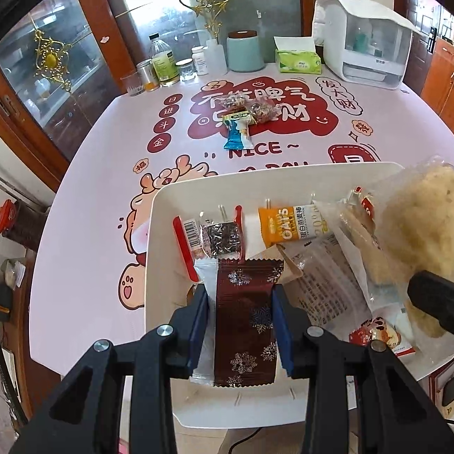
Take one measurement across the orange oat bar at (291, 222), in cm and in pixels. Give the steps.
Real span: about 4.3 cm
Edges: (288, 206), (296, 240)
Span in the image = sqrt((296 - 288)^2 + (240 - 206)^2) = 35 px
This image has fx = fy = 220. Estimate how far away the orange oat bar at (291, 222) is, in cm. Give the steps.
Depth = focal length * real span / span in the image = 220 * 4.3 / 35 = 27.0 cm
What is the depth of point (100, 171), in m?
0.395
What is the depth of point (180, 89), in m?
0.510
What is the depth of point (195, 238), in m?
0.268
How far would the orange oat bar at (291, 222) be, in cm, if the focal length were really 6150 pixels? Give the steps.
Depth = focal length * real span / span in the image = 6150 * 4.3 / 35 = 755.6 cm
